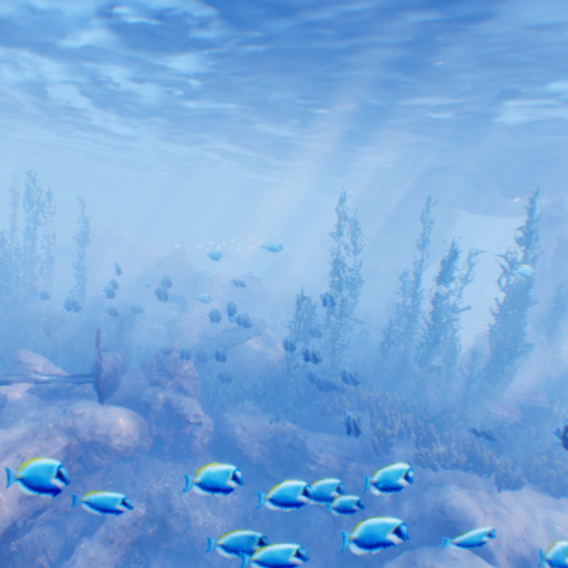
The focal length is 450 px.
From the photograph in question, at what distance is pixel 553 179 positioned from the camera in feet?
87.2

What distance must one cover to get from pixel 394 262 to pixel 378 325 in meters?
6.24

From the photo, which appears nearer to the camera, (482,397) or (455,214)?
(482,397)

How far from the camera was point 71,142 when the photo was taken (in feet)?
127

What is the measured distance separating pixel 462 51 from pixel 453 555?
1458 cm

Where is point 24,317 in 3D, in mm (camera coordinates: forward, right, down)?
(18539, -11521, 1519)

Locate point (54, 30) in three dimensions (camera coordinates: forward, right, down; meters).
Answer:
(15.79, -8.38, -9.17)

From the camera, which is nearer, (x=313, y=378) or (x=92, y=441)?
(x=92, y=441)

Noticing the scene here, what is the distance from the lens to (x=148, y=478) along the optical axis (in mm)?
13090

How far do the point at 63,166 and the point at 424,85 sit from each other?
52747mm

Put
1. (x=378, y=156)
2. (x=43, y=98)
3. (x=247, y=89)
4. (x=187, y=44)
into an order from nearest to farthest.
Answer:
(x=187, y=44)
(x=247, y=89)
(x=43, y=98)
(x=378, y=156)

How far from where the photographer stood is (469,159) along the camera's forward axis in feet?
97.0

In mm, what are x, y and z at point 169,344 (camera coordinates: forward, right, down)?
(15044, -3997, 2115)

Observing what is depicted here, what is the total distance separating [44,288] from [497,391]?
31.3 m

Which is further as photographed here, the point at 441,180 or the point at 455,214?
the point at 455,214

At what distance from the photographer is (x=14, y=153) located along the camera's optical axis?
49.6 m

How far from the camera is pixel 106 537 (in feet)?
36.8

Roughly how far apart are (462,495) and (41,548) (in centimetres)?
1051

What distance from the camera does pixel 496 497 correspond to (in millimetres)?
12126

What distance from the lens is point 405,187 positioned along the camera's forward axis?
36.2 meters

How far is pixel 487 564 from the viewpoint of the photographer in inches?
374

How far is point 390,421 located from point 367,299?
81.9ft

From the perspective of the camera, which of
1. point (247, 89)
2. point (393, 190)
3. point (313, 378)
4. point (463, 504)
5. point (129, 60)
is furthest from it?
point (393, 190)
